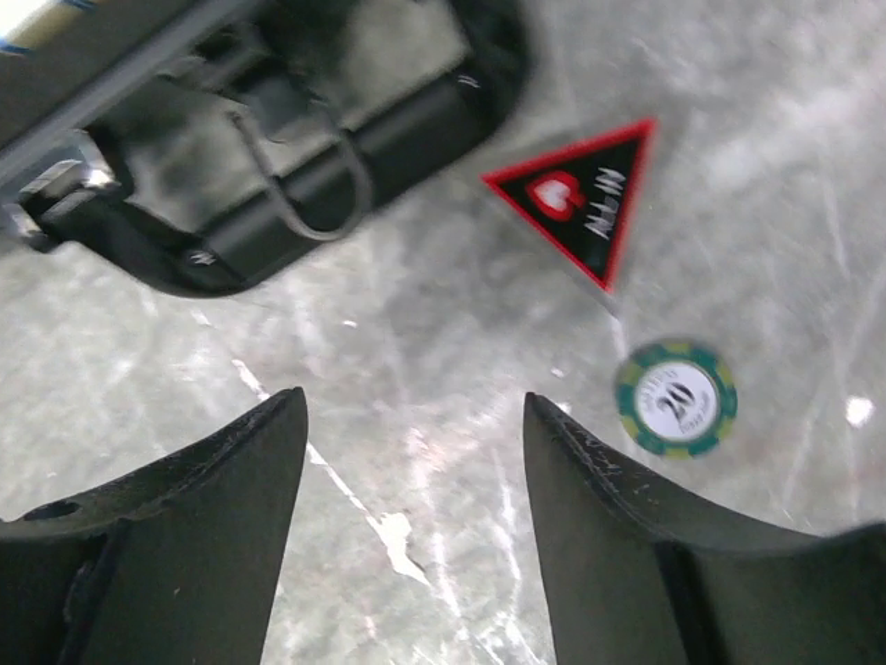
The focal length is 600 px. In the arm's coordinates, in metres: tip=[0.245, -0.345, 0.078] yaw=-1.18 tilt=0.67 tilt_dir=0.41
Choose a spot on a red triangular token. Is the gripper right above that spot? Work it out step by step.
Red triangular token: at (571, 190)
Where the gripper would land: (423, 345)
Gap right in the picture ≈ 0.047 m
Gap up in the picture ≈ 0.054 m
Picture right, in the arm's axes = (cos(yaw), sin(yaw)) = (cos(-1.18), sin(-1.18)) = (0.381, -0.925)
Picture up, in the arm's axes = (-sin(yaw), cos(yaw)) = (0.925, 0.381)
Move = gap right · picture right + gap up · picture up = 0.047 · (0.381, -0.925) + 0.054 · (0.925, 0.381) = (0.068, -0.023) m
New position = tip + move = (0.245, -0.345) + (0.068, -0.023) = (0.313, -0.368) m
Length of the move = √(0.068² + (-0.023)²) = 0.072 m
Lined up (within 0.02 m)? 0.072 ≥ 0.02, so no
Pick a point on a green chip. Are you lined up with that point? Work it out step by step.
Green chip: at (677, 388)
Where the gripper would land: (423, 345)
Gap right in the picture ≈ 0.090 m
Gap up in the picture ≈ -0.014 m
Picture right, in the arm's axes = (cos(yaw), sin(yaw)) = (cos(-1.18), sin(-1.18)) = (0.381, -0.925)
Picture up, in the arm's axes = (-sin(yaw), cos(yaw)) = (0.925, 0.381)
Move = gap right · picture right + gap up · picture up = 0.090 · (0.381, -0.925) + (-0.014) · (0.925, 0.381) = (0.021, -0.089) m
New position = tip + move = (0.245, -0.345) + (0.021, -0.089) = (0.266, -0.434) m
Length of the move = √(0.021² + (-0.089)²) = 0.091 m
Lined up (within 0.02 m)? 0.091 ≥ 0.02, so no
